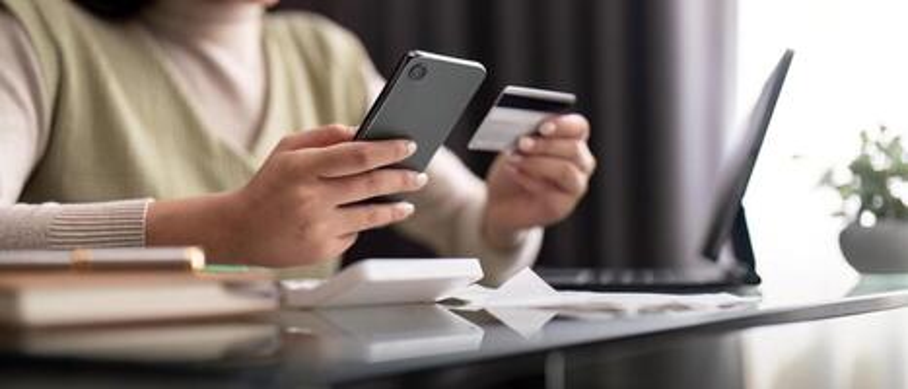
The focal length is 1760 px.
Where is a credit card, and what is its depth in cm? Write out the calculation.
Position in the image: (518, 117)
Edge pixels: (467, 144), (570, 94)
Size in the image = √((570 − 467)² + (144 − 94)²) = 114 px
True size ≈ 10.6 cm
Distance from the camera = focal length × true size ÷ size in the image = 1760 × 10.6 ÷ 114 = 163.6 cm
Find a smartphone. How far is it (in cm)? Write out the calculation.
Position in the image: (422, 104)
Edge pixels: (356, 139), (471, 61)
Size in the image = √((471 − 356)² + (139 − 61)²) = 139 px
True size ≈ 10.2 cm
Distance from the camera = focal length × true size ÷ size in the image = 1760 × 10.2 ÷ 139 = 129.2 cm
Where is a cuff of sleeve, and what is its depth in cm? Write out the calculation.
Position in the image: (100, 224)
Edge pixels: (47, 232), (144, 218)
Size in the image = √((144 − 47)² + (232 − 218)²) = 98 px
True size ≈ 8.0 cm
Distance from the camera = focal length × true size ÷ size in the image = 1760 × 8.0 ÷ 98 = 143.7 cm
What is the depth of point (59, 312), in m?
0.944
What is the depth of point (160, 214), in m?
1.427
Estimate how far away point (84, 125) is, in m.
1.742
